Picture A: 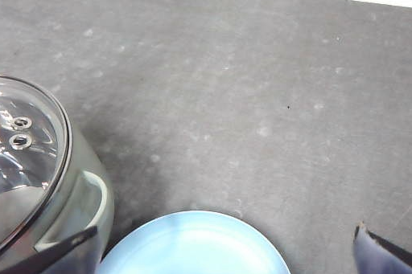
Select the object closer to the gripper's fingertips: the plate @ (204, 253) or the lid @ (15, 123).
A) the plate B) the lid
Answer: A
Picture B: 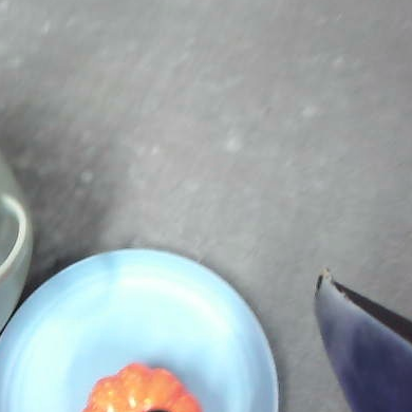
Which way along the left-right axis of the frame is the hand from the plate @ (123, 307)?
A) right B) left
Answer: A
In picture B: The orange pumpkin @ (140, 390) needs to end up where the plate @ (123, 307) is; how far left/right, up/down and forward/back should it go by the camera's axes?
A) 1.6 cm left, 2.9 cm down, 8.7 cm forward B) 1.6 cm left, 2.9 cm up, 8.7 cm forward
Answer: B
